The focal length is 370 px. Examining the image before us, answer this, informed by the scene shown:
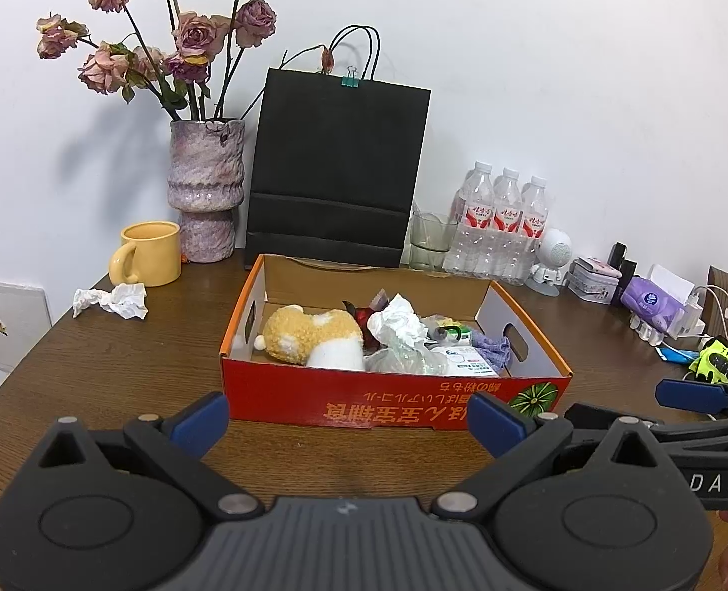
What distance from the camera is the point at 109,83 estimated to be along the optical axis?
340 mm

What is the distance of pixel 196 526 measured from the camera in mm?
48

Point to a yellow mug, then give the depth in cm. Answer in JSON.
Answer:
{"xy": [150, 260], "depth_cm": 47.6}

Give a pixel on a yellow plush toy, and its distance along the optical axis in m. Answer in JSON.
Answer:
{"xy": [311, 341], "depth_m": 0.364}

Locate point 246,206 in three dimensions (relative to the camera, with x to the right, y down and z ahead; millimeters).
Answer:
(-217, -166, 658)

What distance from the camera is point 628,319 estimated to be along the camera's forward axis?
68.9cm

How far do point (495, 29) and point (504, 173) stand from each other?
0.293 meters

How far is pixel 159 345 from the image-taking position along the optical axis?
379mm

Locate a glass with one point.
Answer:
(431,243)

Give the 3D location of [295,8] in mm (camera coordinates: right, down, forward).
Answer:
(-114, -509, 508)

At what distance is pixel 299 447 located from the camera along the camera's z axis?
0.294 m

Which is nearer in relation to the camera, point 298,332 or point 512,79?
point 298,332

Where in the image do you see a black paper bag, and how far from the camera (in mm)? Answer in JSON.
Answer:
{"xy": [336, 168], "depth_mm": 549}

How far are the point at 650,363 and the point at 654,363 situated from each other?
0.014 m

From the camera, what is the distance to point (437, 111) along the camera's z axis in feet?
2.040

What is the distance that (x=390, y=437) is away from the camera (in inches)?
12.65

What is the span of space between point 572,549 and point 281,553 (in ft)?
0.149

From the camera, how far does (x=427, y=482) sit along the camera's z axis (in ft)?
0.919

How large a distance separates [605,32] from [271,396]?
93.4 cm

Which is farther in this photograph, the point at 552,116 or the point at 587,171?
the point at 587,171

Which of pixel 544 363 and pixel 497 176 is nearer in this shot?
pixel 544 363
